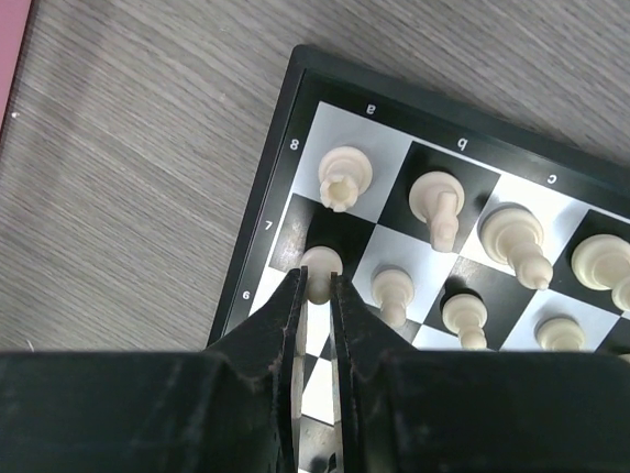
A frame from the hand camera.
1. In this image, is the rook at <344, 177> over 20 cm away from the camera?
no
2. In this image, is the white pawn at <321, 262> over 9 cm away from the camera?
yes
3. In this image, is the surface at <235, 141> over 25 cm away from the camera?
no
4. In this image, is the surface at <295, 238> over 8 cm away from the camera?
yes
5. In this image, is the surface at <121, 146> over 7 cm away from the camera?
yes
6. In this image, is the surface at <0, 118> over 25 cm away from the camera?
no
